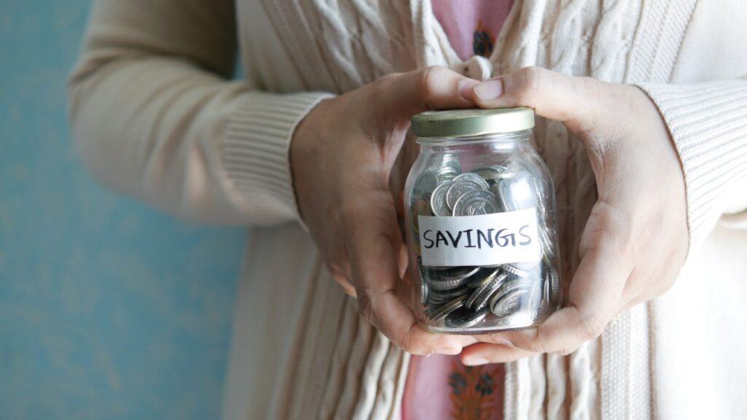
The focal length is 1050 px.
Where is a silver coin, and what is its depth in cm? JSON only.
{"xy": [475, 203], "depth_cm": 52.9}
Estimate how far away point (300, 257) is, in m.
0.742
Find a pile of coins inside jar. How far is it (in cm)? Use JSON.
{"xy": [484, 281], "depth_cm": 52.6}
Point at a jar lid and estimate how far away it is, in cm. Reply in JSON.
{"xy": [473, 122], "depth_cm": 52.2}
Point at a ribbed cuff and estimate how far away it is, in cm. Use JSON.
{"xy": [265, 150], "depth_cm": 67.6}
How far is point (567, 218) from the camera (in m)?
0.627
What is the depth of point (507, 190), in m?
0.532
